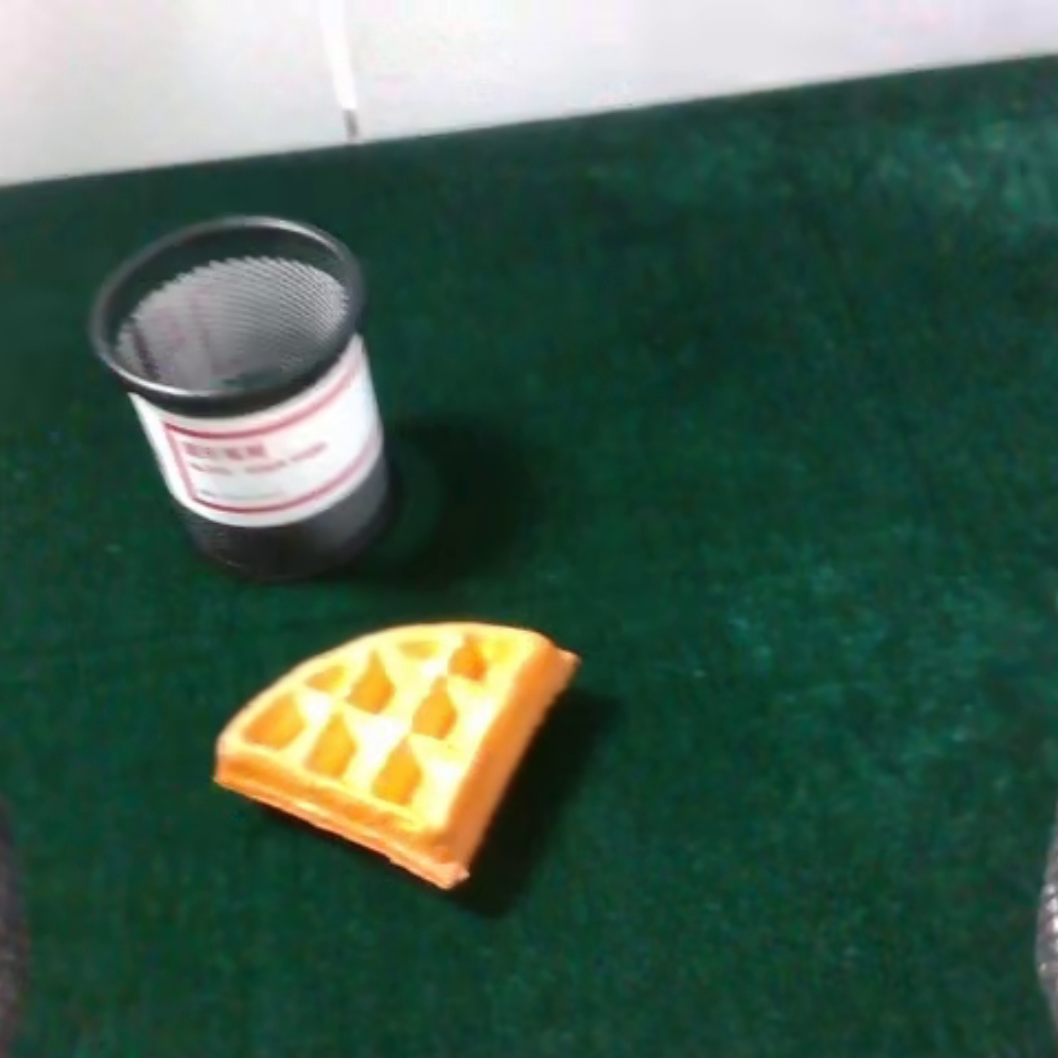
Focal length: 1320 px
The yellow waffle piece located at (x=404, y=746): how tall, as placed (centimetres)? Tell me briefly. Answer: It's 3.7 centimeters tall.
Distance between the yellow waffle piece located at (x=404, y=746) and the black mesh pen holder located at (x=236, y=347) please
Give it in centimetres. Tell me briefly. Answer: Around 18.5 centimeters, point to point.
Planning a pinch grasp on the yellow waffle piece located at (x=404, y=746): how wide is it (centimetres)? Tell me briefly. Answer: The yellow waffle piece located at (x=404, y=746): about 7.4 centimeters.
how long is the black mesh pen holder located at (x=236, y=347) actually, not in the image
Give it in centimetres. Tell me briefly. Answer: Estimated 12.9 centimeters.
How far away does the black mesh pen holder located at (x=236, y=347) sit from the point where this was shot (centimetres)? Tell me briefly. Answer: It's roughly 50.3 centimeters from the lens.
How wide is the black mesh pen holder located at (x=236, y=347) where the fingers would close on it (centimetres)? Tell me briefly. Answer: About 7.9 centimeters.
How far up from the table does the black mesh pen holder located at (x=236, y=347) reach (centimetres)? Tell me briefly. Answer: It's 9.8 centimeters tall.
